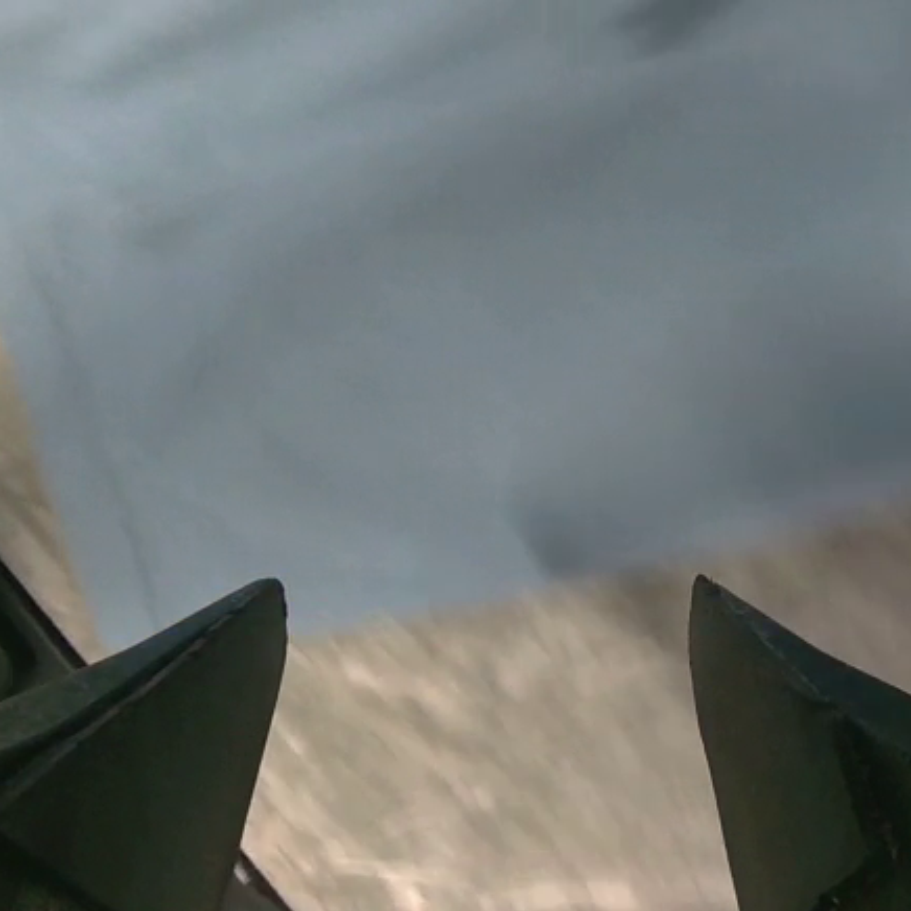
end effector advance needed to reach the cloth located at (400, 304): 4in.
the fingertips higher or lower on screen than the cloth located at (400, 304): Lower.
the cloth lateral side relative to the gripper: Left.
